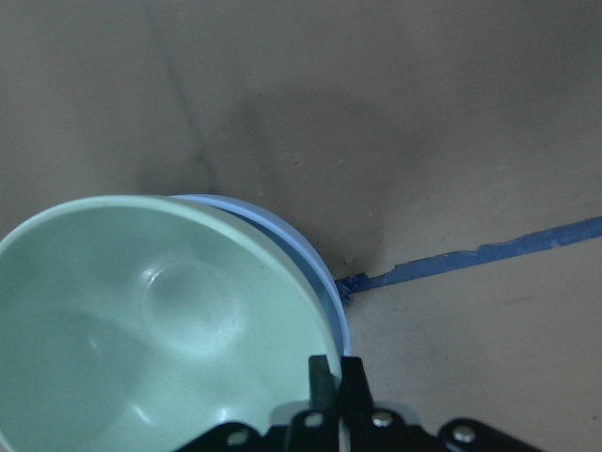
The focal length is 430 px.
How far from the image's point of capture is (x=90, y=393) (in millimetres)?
186

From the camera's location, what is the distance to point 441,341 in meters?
0.236

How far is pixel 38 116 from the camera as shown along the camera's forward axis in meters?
0.237

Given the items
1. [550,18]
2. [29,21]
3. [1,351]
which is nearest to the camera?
[1,351]

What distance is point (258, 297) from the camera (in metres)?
0.194

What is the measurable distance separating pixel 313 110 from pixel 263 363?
0.397 ft

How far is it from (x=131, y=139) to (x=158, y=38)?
2.13 inches

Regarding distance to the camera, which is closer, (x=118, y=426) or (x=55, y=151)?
(x=118, y=426)

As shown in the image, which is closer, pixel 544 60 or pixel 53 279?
pixel 53 279

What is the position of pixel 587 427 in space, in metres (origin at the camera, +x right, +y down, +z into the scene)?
(0.155, 0.113, 0.237)

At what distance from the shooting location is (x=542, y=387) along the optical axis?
0.771 ft

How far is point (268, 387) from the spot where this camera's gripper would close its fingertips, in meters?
0.049

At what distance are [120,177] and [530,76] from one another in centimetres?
21.1

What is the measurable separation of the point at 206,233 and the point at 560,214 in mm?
164

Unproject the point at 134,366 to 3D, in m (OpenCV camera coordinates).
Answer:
(-0.080, 0.066, 0.200)

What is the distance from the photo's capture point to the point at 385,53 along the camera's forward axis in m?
0.198

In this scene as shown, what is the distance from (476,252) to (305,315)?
0.101m

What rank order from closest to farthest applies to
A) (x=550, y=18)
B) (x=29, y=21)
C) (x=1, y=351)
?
(x=1, y=351)
(x=550, y=18)
(x=29, y=21)

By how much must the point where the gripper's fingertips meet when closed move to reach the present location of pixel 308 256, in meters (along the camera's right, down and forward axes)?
(-0.010, -0.045, 0.032)

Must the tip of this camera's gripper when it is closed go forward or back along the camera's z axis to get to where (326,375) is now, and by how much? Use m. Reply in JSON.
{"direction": "back", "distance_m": 0.018}

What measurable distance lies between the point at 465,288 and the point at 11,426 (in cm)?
20.8

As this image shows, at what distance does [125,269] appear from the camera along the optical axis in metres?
0.193

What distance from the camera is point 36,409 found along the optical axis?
17.0cm

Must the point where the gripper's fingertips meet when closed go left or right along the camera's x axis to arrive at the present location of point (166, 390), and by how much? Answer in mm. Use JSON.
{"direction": "left", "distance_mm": 77}

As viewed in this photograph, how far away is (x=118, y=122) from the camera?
230mm

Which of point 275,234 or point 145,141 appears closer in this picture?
point 275,234

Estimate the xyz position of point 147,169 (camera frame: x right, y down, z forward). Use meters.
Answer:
(-0.086, -0.029, 0.235)
